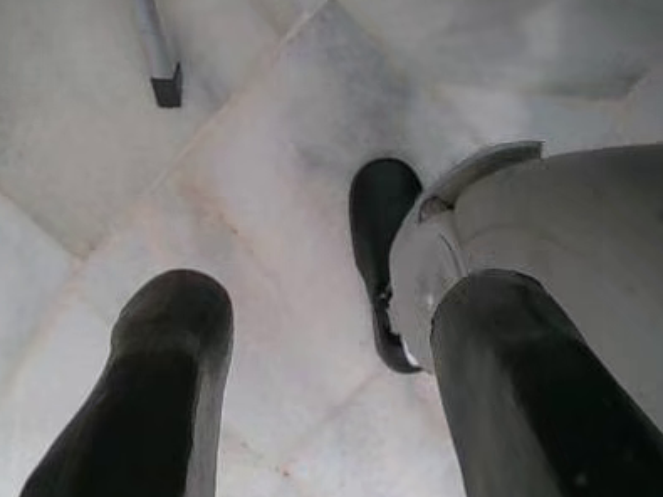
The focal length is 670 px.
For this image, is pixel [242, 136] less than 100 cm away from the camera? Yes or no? yes
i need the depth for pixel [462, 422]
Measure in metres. Somewhere near 0.094 m.
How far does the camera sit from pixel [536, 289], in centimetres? About 9.4 cm from the camera.
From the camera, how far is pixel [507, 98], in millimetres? Roughly 595 mm from the viewpoint.
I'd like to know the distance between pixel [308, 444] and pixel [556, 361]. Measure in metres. About 0.575 m apart.
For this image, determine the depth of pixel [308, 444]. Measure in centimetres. Estimated at 62.3 cm.
